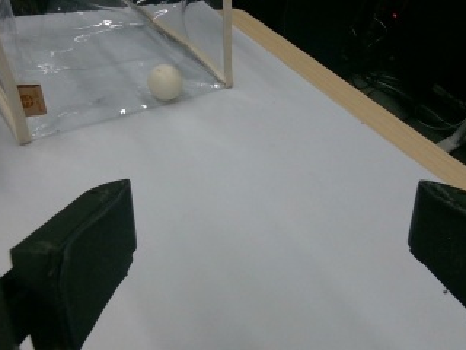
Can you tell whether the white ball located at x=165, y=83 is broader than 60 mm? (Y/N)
N

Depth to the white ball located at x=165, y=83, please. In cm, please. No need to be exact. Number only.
36

